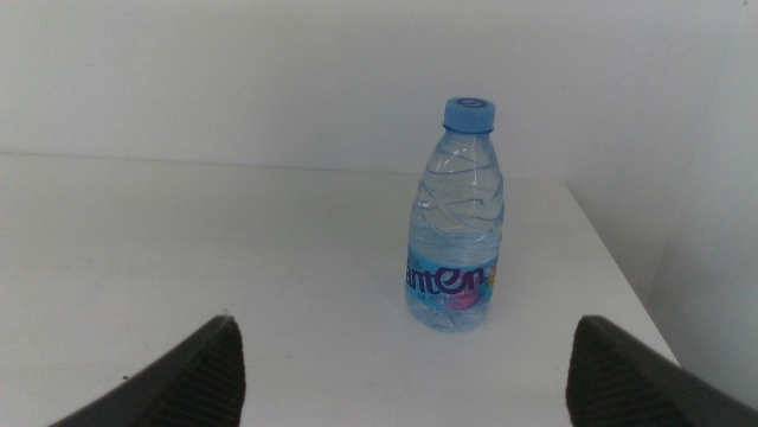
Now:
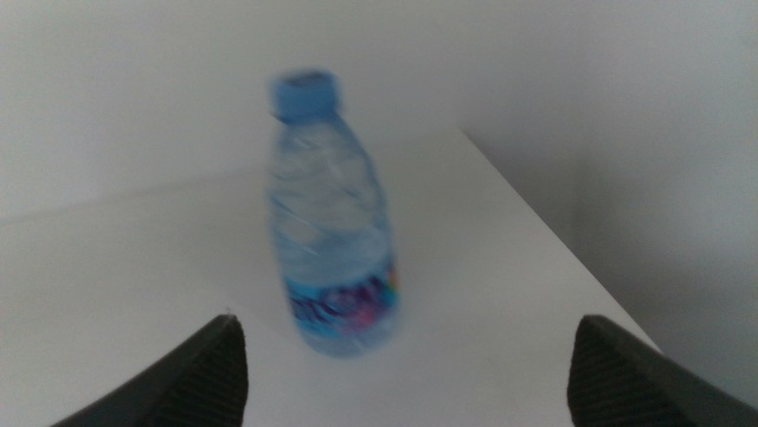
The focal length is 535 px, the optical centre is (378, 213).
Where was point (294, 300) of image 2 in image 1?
[414, 271]
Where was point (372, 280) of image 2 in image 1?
[480, 273]
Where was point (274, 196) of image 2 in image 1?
[424, 188]
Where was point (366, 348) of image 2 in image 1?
[457, 326]
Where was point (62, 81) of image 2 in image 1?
[260, 68]
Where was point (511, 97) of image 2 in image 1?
[619, 167]
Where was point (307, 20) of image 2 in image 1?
[461, 63]
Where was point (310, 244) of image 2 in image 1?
[442, 230]
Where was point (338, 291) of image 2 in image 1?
[452, 272]
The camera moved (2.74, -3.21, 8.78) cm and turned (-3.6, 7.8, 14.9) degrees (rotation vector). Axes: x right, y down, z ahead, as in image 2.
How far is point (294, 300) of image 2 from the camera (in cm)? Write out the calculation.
In image 1: (414, 271)
Lens distortion: small
Without the rotation = (414, 271) rotated by (3.6, -7.8, -14.9) degrees = (351, 236)
Disparity in y = 236 − 300 = -64 px
Pixels from centre = 236 − 213 = 23 px
Depth = (focal length × move down − pixels from centre × move ahead) ÷ disparity = (535 × (-3.21) − 23 × 8.78) ÷ (-64) = (-1717.35 − 201.94) ÷ (-64) = -1919.29 ÷ (-64) = 30.0 cm
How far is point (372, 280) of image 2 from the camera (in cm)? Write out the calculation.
In image 1: (480, 273)
Lens distortion: small
Without the rotation = (480, 273) rotated by (3.6, -7.8, -14.9) degrees = (414, 220)
Disparity in y = 220 − 280 = -60 px
Pixels from centre = 220 − 213 = 7 px
Depth = (focal length × move down − pixels from centre × move ahead) ÷ disparity = (535 × (-3.21) − 7 × 8.78) ÷ (-60) = (-1717.35 − 61.46) ÷ (-60) = -1778.81 ÷ (-60) = 29.6 cm
